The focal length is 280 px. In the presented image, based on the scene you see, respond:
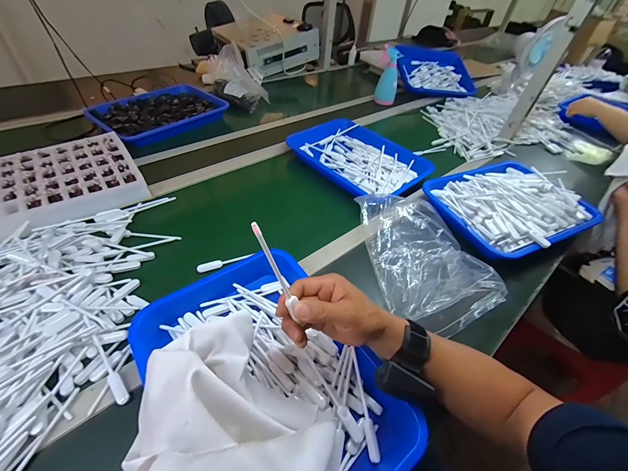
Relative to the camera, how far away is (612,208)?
2.388ft

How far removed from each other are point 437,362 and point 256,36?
4.444 feet

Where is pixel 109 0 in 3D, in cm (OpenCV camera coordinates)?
(-115.2, -132.4, 157.3)

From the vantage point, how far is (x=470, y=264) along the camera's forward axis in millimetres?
522

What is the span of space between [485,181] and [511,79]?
969 millimetres

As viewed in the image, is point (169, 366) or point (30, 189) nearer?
point (169, 366)

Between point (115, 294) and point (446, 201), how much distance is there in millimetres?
679

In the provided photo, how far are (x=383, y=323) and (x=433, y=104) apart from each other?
1.099 m

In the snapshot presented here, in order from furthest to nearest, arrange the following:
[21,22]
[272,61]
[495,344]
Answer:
[21,22], [272,61], [495,344]

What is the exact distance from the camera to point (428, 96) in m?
1.182

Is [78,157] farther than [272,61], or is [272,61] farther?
[272,61]

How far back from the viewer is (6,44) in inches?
56.75

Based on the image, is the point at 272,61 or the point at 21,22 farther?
the point at 21,22

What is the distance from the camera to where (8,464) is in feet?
1.040

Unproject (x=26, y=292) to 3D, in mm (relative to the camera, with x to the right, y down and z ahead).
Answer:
(-437, 87, 427)

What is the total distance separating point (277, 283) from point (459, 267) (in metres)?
0.346

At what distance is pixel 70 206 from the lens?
1.836 ft

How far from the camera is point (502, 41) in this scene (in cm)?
194.3

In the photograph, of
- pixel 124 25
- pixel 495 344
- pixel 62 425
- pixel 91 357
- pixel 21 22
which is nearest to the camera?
pixel 62 425

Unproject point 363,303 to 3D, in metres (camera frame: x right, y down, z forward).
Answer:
(0.060, 0.082, 0.342)

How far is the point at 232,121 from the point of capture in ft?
3.223

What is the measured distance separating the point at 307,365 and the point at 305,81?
4.472 feet

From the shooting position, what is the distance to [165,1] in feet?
5.609
